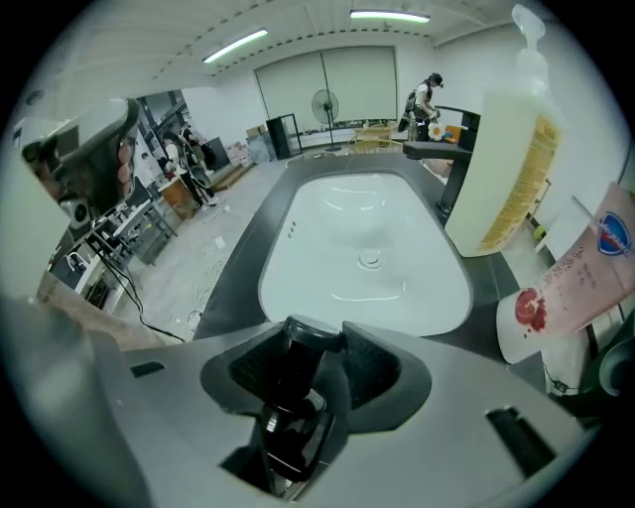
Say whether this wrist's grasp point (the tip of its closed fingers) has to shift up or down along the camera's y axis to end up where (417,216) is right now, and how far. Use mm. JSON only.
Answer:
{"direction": "up", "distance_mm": 121}

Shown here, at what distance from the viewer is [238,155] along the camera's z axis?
3.62 meters

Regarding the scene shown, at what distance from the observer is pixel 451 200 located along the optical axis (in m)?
0.21

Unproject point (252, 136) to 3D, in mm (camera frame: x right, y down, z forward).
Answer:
(-1718, -3065, 3249)

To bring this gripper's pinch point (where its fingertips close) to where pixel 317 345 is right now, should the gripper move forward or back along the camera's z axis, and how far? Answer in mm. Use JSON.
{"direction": "back", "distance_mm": 22}

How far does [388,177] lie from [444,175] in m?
2.15

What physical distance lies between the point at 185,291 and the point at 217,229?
943 mm

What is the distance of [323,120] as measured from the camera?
2970 mm

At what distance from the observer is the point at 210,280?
127.6 centimetres

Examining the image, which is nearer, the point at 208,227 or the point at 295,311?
the point at 295,311

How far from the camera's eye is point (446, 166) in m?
1.50

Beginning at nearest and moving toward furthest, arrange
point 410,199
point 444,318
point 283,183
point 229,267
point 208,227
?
1. point 444,318
2. point 229,267
3. point 410,199
4. point 283,183
5. point 208,227

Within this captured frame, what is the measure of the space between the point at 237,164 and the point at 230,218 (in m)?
2.70

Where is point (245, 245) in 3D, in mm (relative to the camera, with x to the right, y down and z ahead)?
(-136, -10, 271)

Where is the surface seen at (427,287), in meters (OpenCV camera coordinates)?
(0.146, 0.048, 0.170)

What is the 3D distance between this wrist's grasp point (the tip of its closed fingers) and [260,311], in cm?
10.3

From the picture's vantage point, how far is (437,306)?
148 millimetres

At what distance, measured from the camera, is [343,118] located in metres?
3.07

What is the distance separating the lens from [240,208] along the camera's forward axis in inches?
83.70

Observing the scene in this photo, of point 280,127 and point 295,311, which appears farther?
point 280,127

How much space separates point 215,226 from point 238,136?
3.53 m

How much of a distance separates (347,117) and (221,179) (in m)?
3.47

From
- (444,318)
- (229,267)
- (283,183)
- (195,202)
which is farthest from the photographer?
(195,202)

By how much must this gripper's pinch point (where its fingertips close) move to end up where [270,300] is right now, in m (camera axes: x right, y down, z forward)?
(-0.056, 0.013, 0.086)

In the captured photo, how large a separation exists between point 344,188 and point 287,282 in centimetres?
31.2

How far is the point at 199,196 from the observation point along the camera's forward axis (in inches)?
96.11
